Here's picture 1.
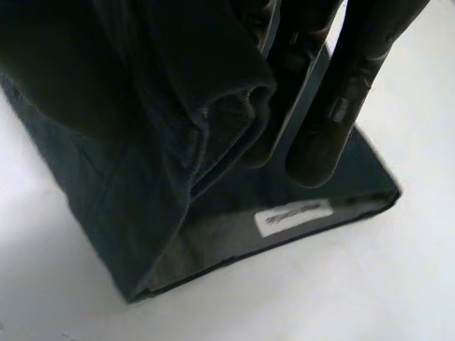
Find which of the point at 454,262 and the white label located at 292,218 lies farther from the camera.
the point at 454,262
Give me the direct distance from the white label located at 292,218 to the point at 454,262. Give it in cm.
17.4 centimetres
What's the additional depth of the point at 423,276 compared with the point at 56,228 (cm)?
11.6 centimetres
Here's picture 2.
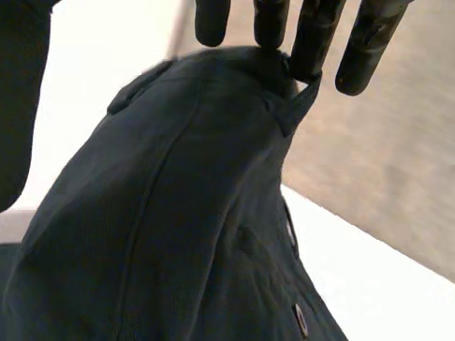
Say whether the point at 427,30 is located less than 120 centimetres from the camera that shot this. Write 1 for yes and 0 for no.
1
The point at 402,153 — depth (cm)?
61.6 centimetres
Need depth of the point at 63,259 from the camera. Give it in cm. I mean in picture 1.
19.1 centimetres
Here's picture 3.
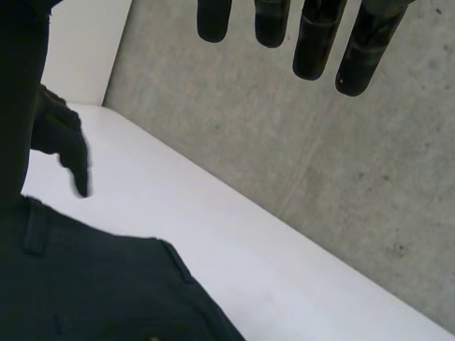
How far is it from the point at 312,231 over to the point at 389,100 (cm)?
26.9 centimetres
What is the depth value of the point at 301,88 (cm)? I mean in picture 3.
70.5 centimetres
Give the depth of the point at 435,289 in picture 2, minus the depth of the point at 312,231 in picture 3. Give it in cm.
-18.3 centimetres
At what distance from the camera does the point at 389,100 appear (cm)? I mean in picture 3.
62.7 centimetres
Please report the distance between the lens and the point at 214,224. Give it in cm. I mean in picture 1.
24.0 centimetres
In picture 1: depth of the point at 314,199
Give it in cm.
29.0 centimetres
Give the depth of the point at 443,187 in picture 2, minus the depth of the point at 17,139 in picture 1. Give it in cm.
37.4 centimetres
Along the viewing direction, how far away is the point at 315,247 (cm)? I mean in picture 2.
52.2 centimetres
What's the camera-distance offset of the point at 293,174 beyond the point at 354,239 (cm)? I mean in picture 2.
13.2 centimetres
